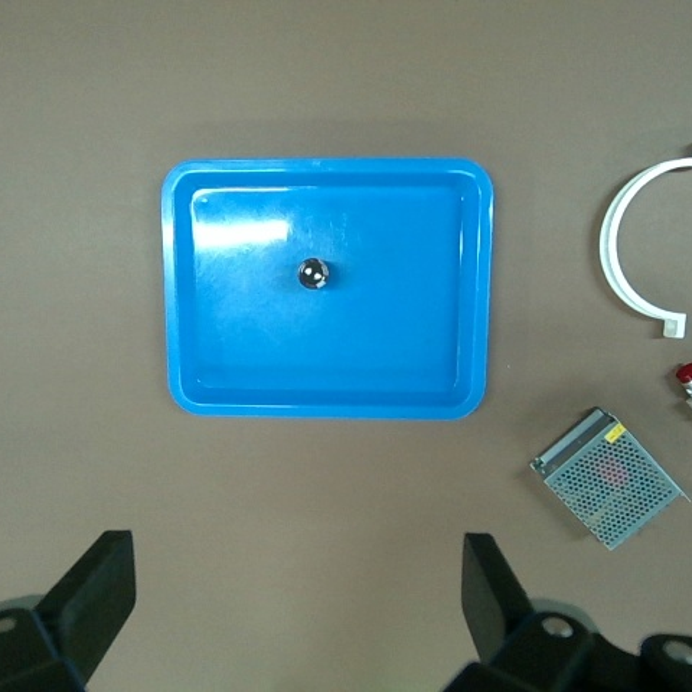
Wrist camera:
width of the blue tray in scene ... 33.2 centimetres
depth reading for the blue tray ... 60.7 centimetres
